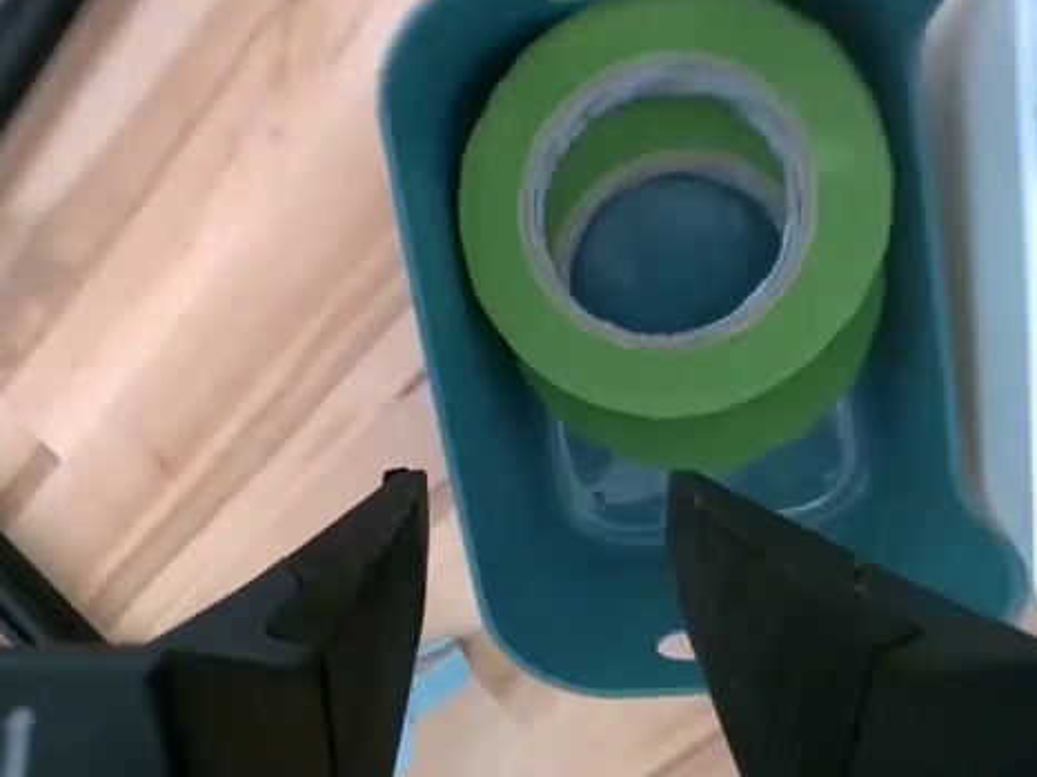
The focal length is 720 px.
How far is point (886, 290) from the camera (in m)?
0.23
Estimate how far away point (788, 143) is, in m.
0.20
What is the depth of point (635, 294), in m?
0.26
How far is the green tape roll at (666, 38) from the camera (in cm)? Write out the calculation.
Real span ≈ 11.9 cm
Opposite edges: (461, 233), (891, 180)
Span in pixels = sqrt((891 - 461)^2 + (233 - 180)^2) = 433 px
Depth = focal length * real span / span in pixels = 720 * 11.9 / 433 = 19.8 cm
